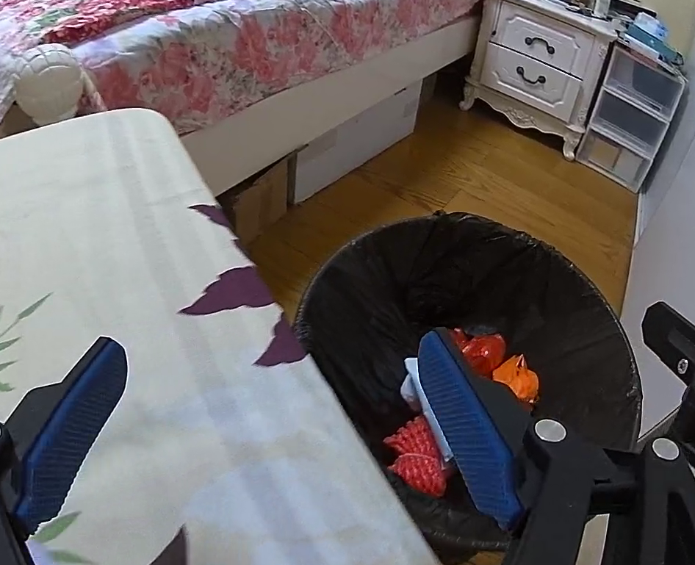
Give the depth of the point at x=435, y=116 relative to the camera. Measure in metres. Just the number.
1.731
I want to know how far the point at x=34, y=311 is from the camera. Measure in metres. Just the number.
0.187
Give me the depth of the point at x=95, y=485. Measure in metres. Just the number.
0.144
Give me the direct distance from the point at x=445, y=288 to the point at x=435, y=116. Measure in metres. Just the number.
1.491
Depth reading at the point at x=149, y=459 in metres? Just the number.
0.158
The point at x=34, y=311 and the point at x=149, y=459: distance in metres? Just the number.
0.101
I'd like the distance from the camera to the point at x=11, y=410. Measure in metres. Just the number.
0.152
